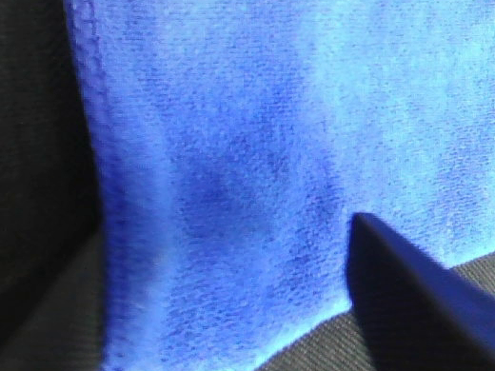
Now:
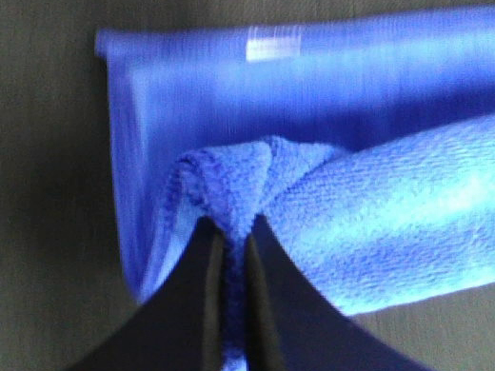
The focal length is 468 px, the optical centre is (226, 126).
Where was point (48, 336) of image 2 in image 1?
out of view
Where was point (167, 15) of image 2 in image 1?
out of view
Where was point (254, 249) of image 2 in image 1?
on the gripper
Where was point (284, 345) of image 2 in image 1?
on the gripper
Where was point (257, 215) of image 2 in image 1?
moved
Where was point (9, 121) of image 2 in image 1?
out of view
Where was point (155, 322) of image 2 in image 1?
on the gripper
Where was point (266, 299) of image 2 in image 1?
on the gripper
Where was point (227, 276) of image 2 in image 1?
on the gripper
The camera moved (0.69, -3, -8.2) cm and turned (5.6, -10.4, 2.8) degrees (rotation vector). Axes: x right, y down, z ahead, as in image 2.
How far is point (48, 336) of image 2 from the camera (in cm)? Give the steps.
In image 1: out of view, so can't triangulate
Estimated depth ≈ 17.4 cm
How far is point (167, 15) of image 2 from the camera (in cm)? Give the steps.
In image 1: out of view, so can't triangulate
Estimated depth ≈ 18.0 cm
